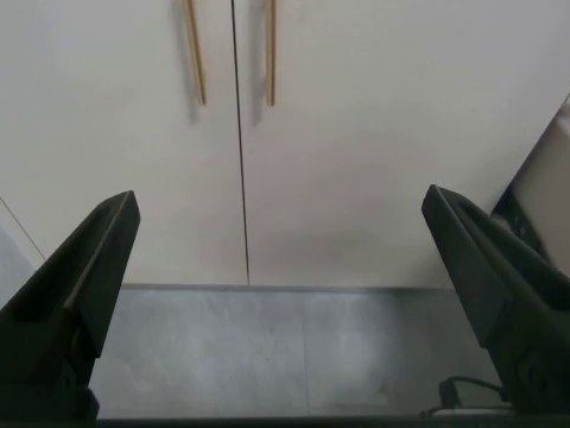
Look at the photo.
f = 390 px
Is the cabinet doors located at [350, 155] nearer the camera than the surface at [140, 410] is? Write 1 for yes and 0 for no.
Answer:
1
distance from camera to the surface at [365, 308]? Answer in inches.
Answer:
It's roughly 33.6 inches from the lens.
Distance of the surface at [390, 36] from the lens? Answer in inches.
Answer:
The camera is 16.6 inches from the surface at [390, 36].
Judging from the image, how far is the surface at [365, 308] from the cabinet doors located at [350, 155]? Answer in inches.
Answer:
My estimate is 17.0 inches.
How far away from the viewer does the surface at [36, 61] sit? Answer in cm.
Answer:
Roughly 41.6 centimetres from the viewpoint.
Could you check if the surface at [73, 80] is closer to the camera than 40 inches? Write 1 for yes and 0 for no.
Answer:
1
